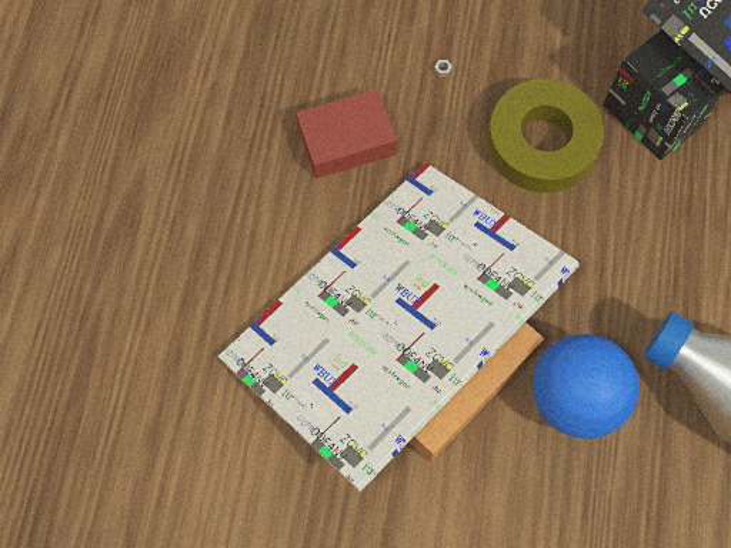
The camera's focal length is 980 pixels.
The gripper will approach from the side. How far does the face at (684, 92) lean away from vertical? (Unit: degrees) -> 90 degrees
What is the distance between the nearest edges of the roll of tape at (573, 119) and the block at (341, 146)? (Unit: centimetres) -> 5.7 cm
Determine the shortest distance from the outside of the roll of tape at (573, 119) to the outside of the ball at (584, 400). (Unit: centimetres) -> 10.1 cm
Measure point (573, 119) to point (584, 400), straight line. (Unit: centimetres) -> 18.6 cm
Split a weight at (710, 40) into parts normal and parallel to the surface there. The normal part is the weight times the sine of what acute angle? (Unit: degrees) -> 47 degrees
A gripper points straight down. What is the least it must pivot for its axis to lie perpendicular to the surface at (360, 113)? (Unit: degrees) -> 0 degrees
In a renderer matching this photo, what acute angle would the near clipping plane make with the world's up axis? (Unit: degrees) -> 70 degrees
